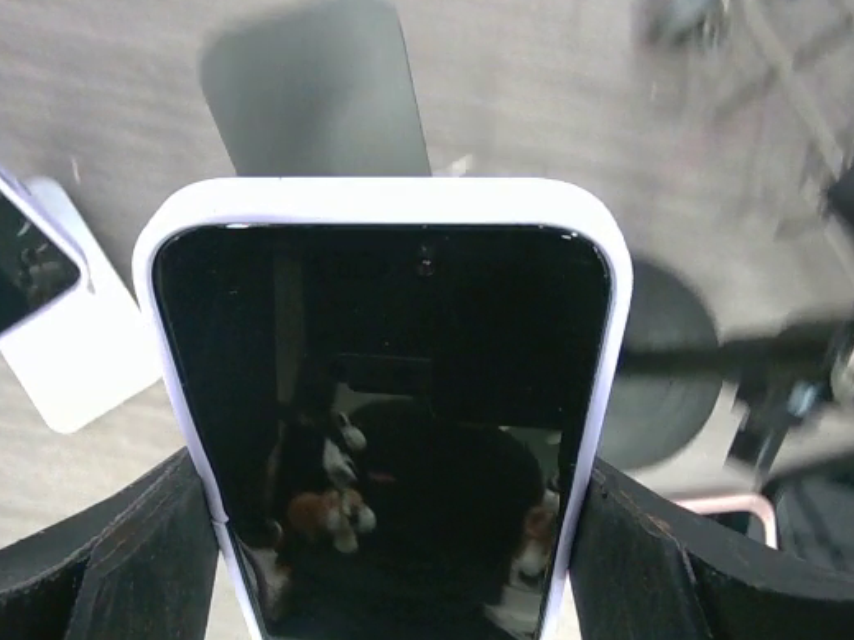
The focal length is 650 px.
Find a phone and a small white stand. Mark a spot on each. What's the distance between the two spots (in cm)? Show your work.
Phone: pixel (371, 339), depth ≈ 10.5 cm
Small white stand: pixel (83, 359), depth ≈ 31.0 cm
Gap in the image plane ≈ 15.1 cm
Depth gap = 31.0 - 10.5 = 20.5 cm
Straight-line distance = √(gap in the image plane² + depth gap²) = √(15.1² + 20.5²) = 25.5 cm
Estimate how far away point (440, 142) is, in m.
0.325
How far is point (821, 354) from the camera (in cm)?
16.0
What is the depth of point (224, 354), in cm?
10.8
